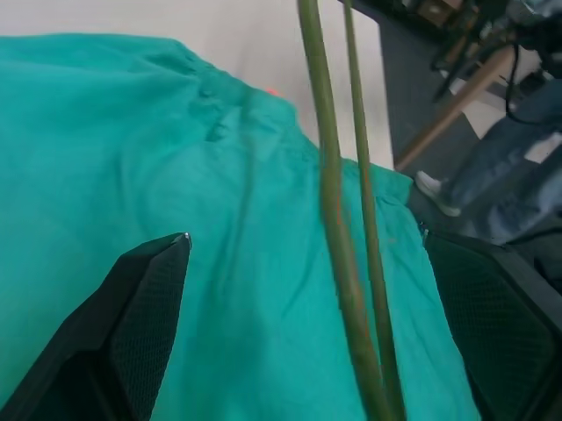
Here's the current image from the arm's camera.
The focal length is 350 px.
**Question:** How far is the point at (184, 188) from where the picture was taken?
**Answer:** The point at (184, 188) sits about 20.5cm away.

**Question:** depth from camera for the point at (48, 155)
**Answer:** About 18.7cm.

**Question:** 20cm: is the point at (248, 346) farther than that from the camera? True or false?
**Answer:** False

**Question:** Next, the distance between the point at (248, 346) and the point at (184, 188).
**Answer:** They're about 9.6cm apart.

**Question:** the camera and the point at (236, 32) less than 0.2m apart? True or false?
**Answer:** False

